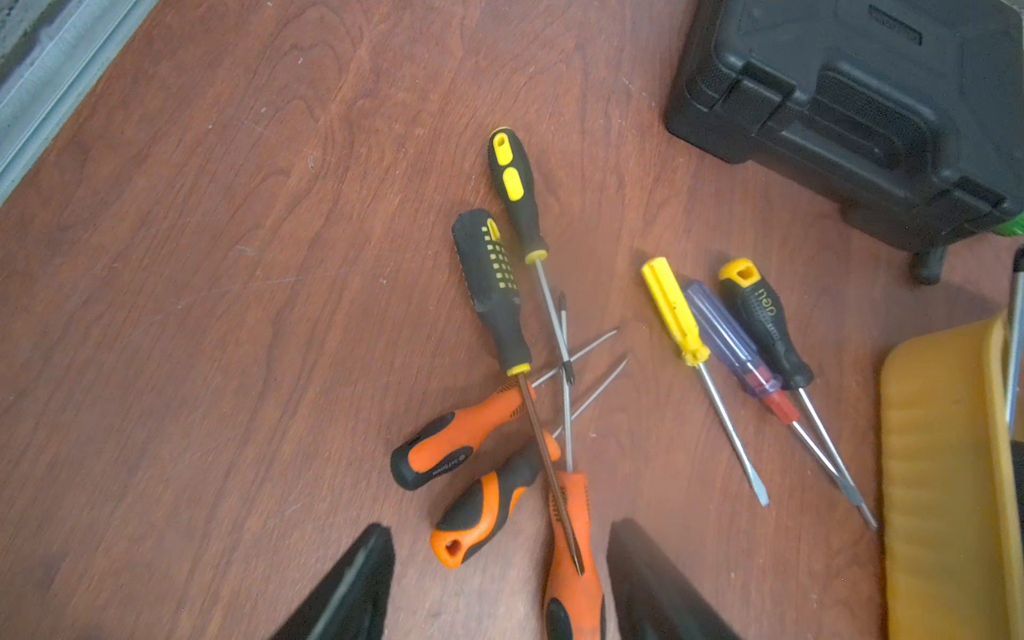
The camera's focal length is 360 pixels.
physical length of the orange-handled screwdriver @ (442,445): 7.4 cm
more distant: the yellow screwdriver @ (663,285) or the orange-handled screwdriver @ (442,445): the yellow screwdriver
